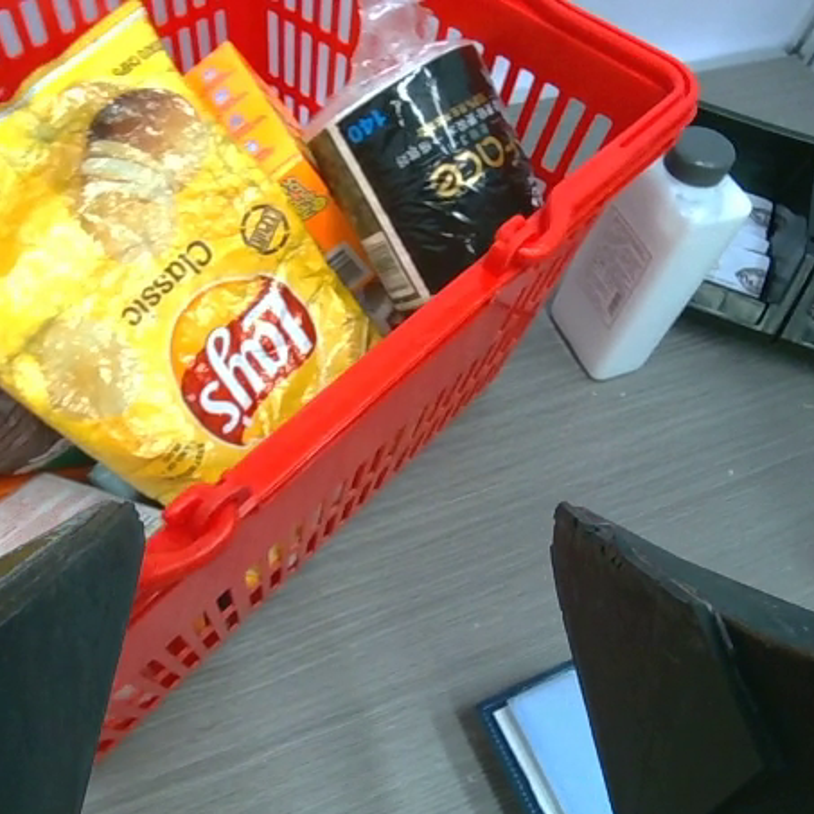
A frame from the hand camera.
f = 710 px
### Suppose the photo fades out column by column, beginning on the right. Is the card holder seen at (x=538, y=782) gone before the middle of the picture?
Yes.

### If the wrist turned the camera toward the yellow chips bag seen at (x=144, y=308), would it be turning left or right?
Left.

